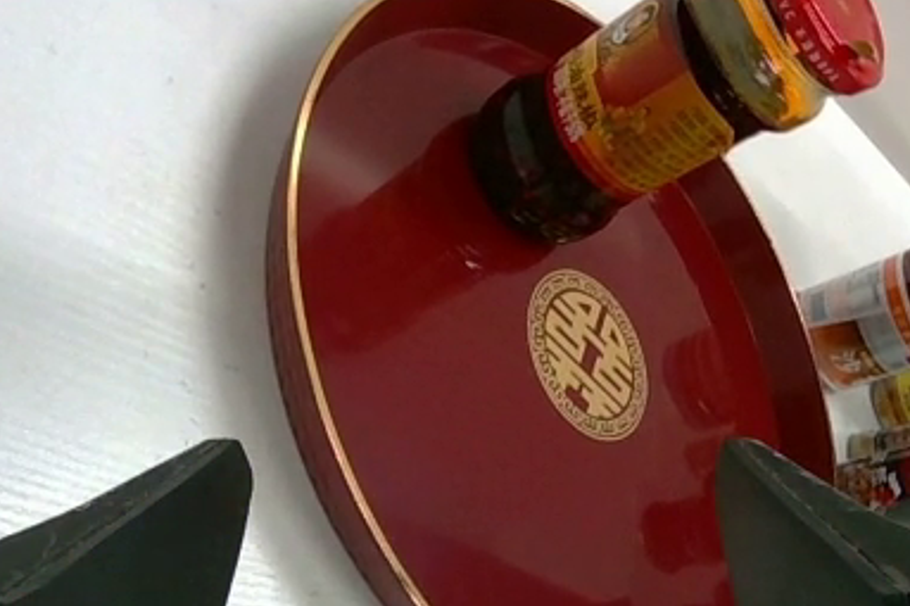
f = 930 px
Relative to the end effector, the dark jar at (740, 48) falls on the right.
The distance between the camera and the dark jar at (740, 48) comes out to 27 centimetres.
